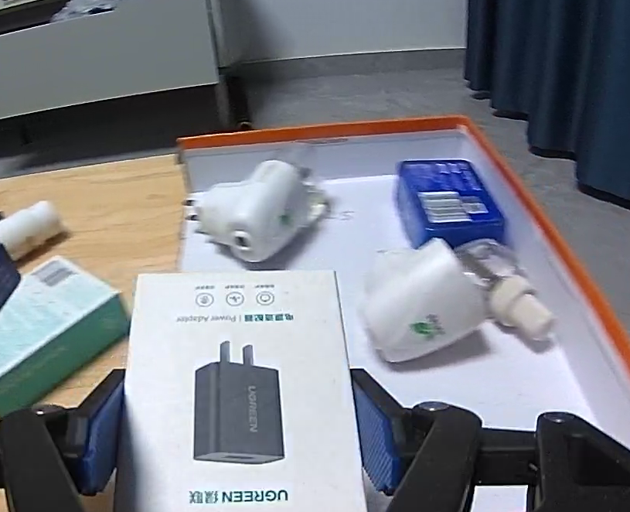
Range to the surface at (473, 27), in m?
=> 1.48
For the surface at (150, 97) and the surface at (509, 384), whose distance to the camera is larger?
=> surface at (150, 97)
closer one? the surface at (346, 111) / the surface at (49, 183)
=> surface at (49, 183)
